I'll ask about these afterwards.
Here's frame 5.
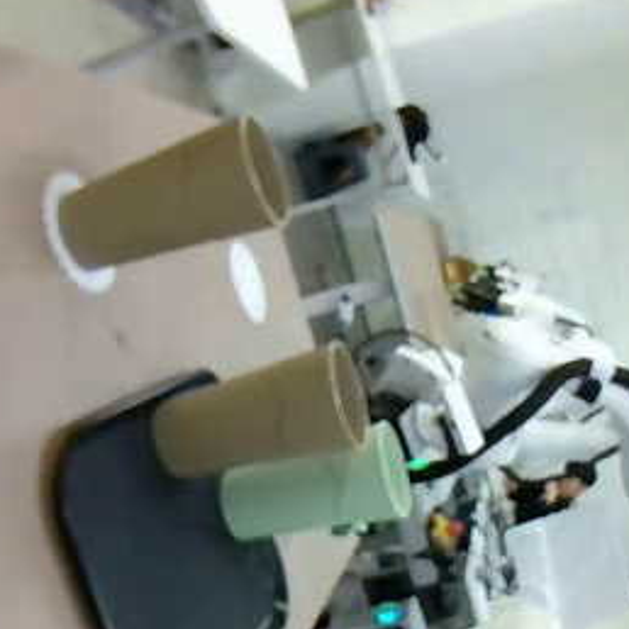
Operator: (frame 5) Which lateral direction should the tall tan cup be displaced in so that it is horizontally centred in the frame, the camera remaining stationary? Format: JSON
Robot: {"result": "right"}
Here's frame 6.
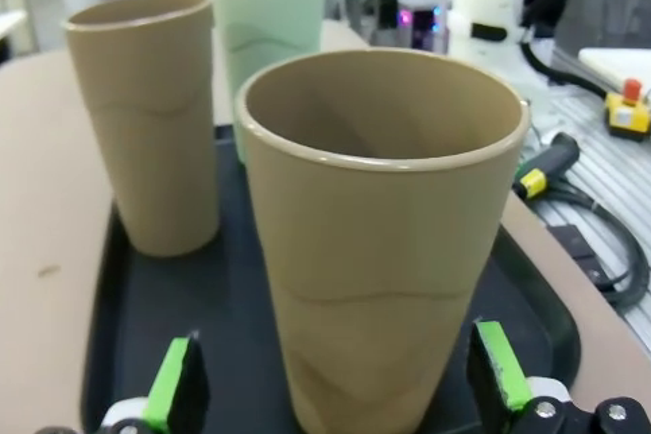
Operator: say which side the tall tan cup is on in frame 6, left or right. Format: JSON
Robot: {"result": "right"}
